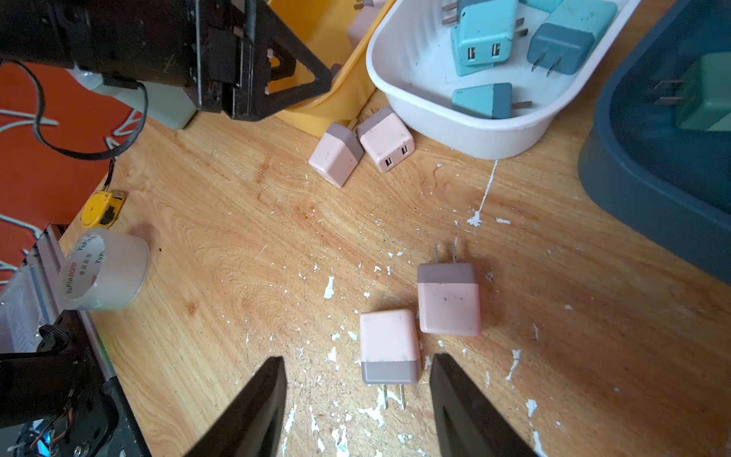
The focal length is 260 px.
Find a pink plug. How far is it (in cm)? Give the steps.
Location: (384, 135)
Endpoints: (369, 117), (401, 160)
Span in pixels = √((401 - 369)² + (160 - 117)²) = 54 px
Real span ≈ 5.0 cm
Depth = focal length · real span / span in pixels = 260 · 5.0 / 54 = 24.1 cm
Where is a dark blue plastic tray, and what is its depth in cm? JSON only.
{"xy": [658, 154], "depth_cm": 18.1}
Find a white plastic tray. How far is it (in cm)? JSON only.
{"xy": [409, 62], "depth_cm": 26.7}
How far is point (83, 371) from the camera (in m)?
0.311
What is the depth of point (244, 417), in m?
0.068
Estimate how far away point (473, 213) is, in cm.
21.7
